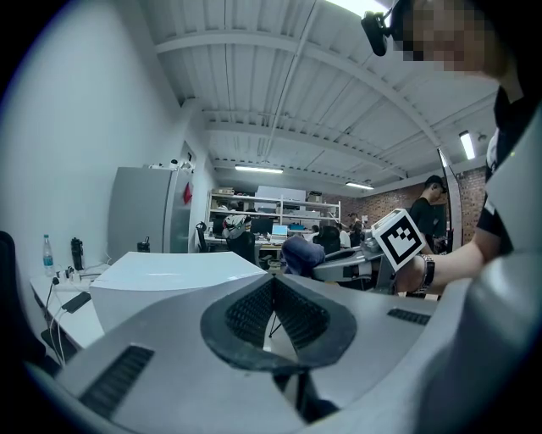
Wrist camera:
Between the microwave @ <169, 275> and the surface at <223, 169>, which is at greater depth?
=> I think the surface at <223, 169>.
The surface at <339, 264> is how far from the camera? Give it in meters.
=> The depth is 0.180 m.
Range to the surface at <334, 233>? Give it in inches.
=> Close to 63.1 in.
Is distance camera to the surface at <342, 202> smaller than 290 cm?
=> No
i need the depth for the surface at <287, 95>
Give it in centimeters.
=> Around 140.4 cm.
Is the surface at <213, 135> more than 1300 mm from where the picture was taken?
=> Yes
